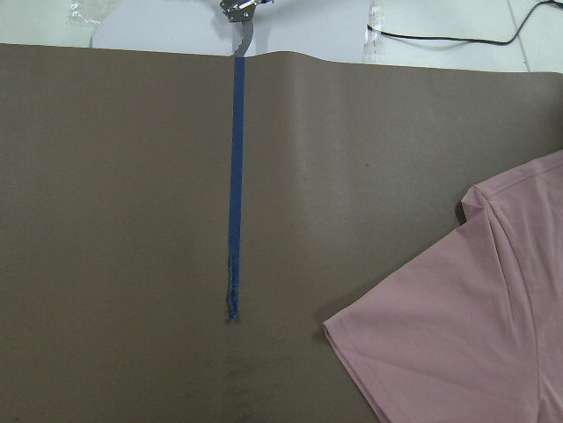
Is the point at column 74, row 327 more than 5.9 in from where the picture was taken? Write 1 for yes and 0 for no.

1

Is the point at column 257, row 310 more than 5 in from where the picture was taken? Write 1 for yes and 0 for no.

1

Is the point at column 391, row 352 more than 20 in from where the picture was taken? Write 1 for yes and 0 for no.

0

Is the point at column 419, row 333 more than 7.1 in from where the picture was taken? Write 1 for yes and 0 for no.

1

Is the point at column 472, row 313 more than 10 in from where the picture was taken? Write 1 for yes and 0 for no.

1

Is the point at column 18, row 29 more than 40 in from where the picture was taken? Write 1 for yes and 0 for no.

0

